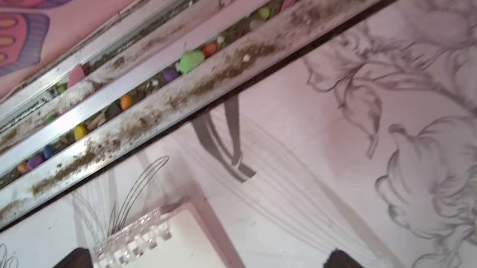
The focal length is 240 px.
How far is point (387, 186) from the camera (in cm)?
12.2
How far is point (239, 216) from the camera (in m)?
0.131
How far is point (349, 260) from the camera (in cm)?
8.3
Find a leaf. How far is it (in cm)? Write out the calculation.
Position in the image: (362, 110)
Edge pixels: (346, 119), (379, 123)
Size in pixels = sqrt((379 - 346)**2 + (123 - 119)**2) = 33 px
True size ~ 1.6 cm
Distance = focal length * true size / size in pixels = 240 * 1.6 / 33 = 11.6 cm
